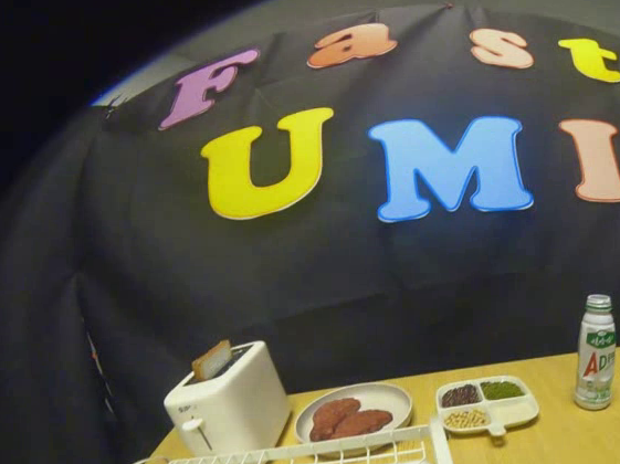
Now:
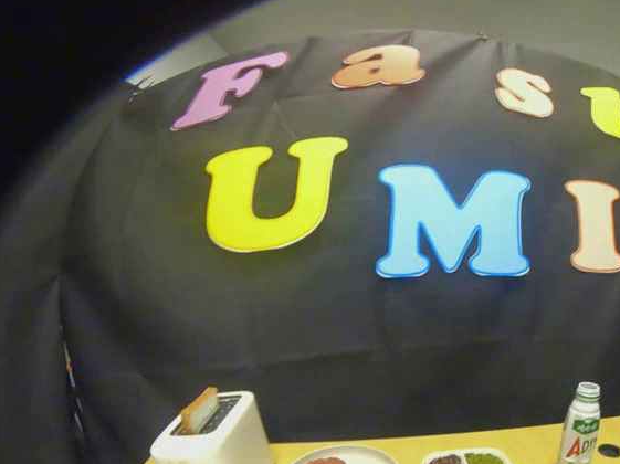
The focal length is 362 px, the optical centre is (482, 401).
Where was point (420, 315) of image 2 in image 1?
[427, 255]
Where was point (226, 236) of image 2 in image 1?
[228, 207]
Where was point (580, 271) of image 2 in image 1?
[587, 201]
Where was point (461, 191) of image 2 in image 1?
[452, 138]
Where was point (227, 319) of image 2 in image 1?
[237, 282]
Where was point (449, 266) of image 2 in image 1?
[450, 206]
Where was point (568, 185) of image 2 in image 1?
[562, 124]
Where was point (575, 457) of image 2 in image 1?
[593, 376]
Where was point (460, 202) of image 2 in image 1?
[453, 147]
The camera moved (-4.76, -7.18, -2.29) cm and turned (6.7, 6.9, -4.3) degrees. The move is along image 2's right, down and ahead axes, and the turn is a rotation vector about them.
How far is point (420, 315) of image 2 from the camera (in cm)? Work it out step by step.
In image 1: (427, 255)
Lens distortion: too large to triangulate
Depth by eye ≈ 77.1 cm
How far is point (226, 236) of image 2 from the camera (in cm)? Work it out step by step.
In image 1: (228, 207)
Lens distortion: too large to triangulate
Depth by eye ≈ 55.5 cm
